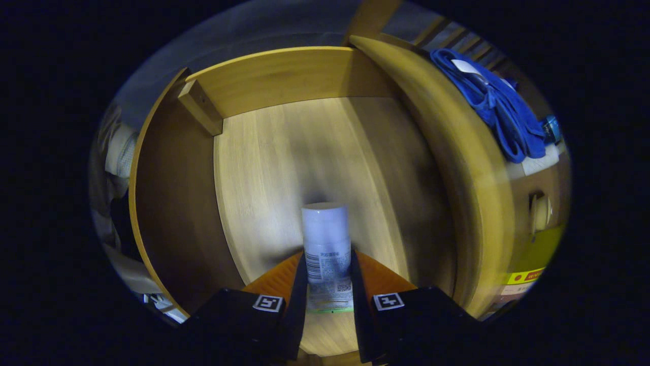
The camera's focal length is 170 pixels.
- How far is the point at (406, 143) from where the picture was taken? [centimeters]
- Approximately 21.3 cm.
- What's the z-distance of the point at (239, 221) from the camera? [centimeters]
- Approximately 16.8 cm.
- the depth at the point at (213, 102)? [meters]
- Approximately 0.145 m.
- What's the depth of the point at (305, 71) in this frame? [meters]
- Approximately 0.146 m.
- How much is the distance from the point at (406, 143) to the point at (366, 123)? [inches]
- Approximately 2.6 in.
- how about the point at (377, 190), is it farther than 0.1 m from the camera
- Yes.
